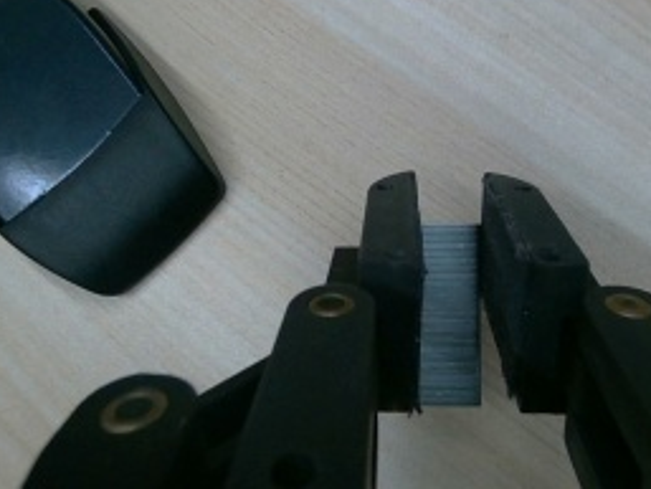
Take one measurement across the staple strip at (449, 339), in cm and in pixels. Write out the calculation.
Real size ≈ 3.0 cm
Edge pixels: (449, 226), (449, 404)
Size in pixels = 404 − 226 = 178 px
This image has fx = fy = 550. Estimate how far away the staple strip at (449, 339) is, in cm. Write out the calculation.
Distance from the camera = focal length × real size ÷ size in pixels = 550 × 3.0 ÷ 178 = 9.3 cm
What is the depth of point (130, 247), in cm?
12.7
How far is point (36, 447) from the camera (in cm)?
12.8
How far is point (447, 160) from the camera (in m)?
0.132
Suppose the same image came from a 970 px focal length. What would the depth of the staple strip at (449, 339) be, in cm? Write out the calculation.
Distance from the camera = focal length × real size ÷ size in pixels = 970 × 3.0 ÷ 178 = 16.3 cm
